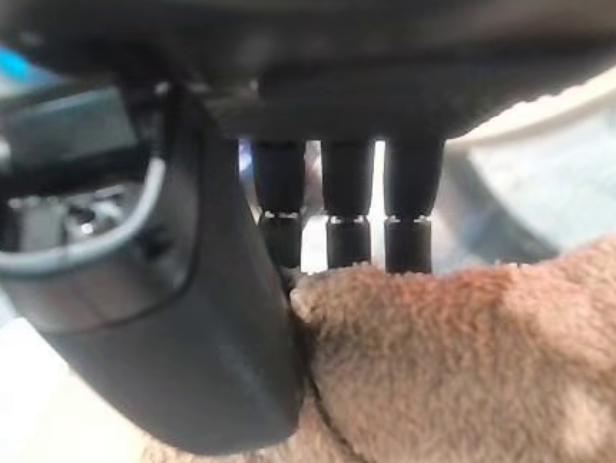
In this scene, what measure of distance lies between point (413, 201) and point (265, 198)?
44 millimetres

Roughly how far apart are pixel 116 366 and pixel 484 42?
0.068m

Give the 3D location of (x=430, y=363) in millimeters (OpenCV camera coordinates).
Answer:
(22, 24, 77)

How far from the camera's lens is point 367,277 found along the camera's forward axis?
83 mm

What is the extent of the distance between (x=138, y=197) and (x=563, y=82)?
0.201 ft

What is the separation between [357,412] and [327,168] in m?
0.071

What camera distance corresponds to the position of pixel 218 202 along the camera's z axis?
0.210 feet

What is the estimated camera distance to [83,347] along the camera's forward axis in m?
0.062

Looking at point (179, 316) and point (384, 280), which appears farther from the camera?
point (384, 280)

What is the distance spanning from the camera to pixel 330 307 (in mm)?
82

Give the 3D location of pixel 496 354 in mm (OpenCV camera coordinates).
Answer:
(33, 22, 76)

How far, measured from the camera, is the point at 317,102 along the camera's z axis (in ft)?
0.204

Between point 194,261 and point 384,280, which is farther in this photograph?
point 384,280

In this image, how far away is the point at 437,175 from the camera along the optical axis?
119 millimetres

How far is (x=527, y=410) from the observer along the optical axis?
0.246 feet

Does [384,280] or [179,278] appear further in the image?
[384,280]

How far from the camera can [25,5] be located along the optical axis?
0.047 metres
